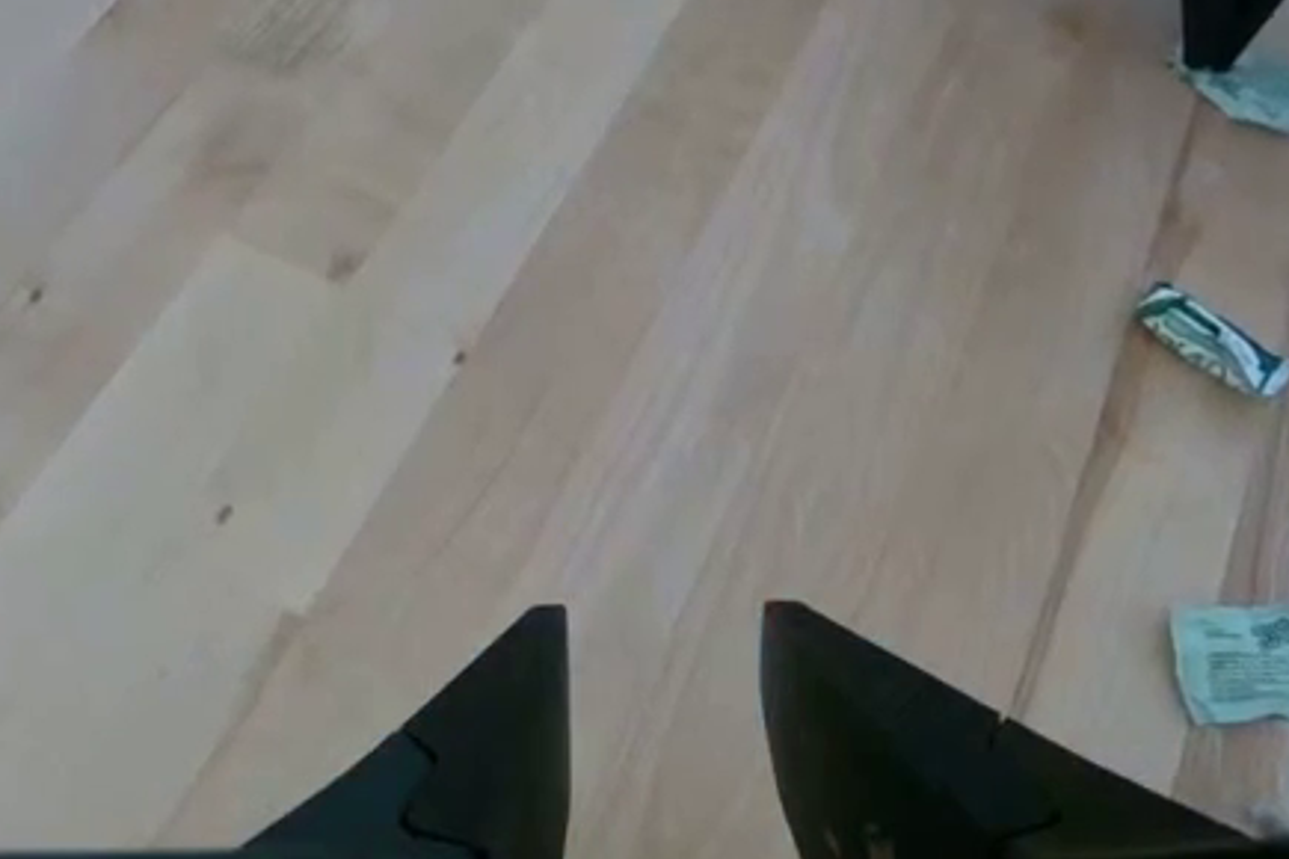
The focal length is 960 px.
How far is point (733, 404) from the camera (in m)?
0.298
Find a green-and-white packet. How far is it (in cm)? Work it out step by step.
Pixel: (1269, 662)
Opposite edges: (1278, 608), (1278, 715)
Size in the image = 715 − 608 = 107 px
Actual size ≈ 3.1 cm
Depth = focal length × actual size / size in the image = 960 × 3.1 / 107 = 27.8 cm
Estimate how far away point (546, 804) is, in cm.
8.2
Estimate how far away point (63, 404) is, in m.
0.289
